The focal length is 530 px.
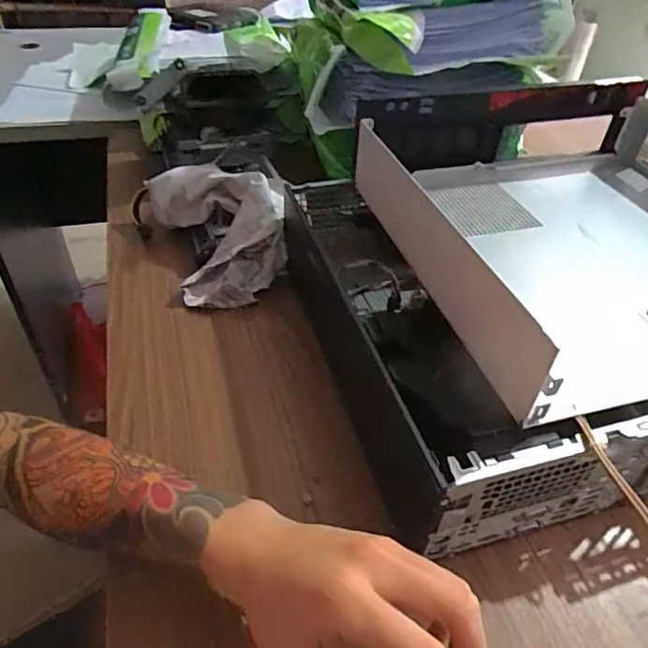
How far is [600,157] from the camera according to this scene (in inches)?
24.51

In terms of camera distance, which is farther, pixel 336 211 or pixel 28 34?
pixel 28 34

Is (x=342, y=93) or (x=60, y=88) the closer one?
(x=342, y=93)

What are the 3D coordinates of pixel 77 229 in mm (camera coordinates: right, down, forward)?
(-976, -372, 2093)

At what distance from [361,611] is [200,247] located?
47.8cm

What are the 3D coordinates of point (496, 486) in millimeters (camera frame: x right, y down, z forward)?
(103, 97, 316)

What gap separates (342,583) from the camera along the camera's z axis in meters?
0.24

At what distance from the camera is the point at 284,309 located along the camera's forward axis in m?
0.56

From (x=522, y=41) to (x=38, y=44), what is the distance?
130.2 centimetres

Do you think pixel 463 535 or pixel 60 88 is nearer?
pixel 463 535

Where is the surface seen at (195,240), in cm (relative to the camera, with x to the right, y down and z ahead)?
(-15.5, -10.1, 63.7)

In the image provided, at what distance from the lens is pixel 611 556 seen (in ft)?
1.24

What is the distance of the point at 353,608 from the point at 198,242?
48.7 centimetres

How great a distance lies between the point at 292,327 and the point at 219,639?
0.959ft

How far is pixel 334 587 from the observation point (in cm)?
24.3

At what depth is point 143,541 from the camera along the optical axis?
332 millimetres

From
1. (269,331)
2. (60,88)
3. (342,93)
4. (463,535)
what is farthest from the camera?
(60,88)

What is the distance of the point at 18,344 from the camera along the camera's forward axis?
2022 millimetres

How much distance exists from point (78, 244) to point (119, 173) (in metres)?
1.40

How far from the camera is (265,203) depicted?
0.58 meters

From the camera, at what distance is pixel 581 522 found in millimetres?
389

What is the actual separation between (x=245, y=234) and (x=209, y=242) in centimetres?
5.6

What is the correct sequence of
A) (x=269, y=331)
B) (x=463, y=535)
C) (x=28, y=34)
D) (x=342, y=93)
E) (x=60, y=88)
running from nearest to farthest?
(x=463, y=535) → (x=269, y=331) → (x=342, y=93) → (x=60, y=88) → (x=28, y=34)
